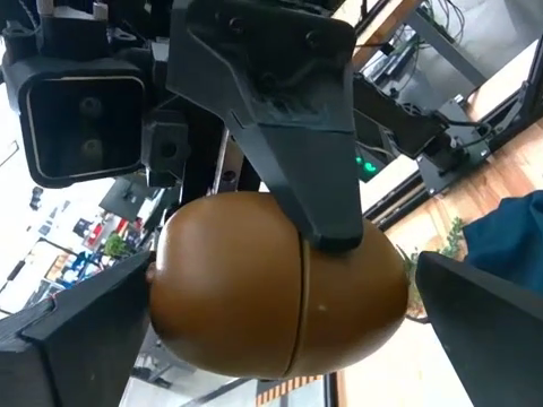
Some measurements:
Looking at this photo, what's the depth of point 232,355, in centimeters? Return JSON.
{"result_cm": 8.2}
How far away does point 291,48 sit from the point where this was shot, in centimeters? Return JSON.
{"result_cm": 11.3}
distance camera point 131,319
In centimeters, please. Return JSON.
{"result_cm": 8.7}
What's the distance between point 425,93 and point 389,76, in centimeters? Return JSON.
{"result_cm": 52.4}
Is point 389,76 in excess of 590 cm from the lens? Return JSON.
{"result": false}
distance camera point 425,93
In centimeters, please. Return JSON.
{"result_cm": 243.5}
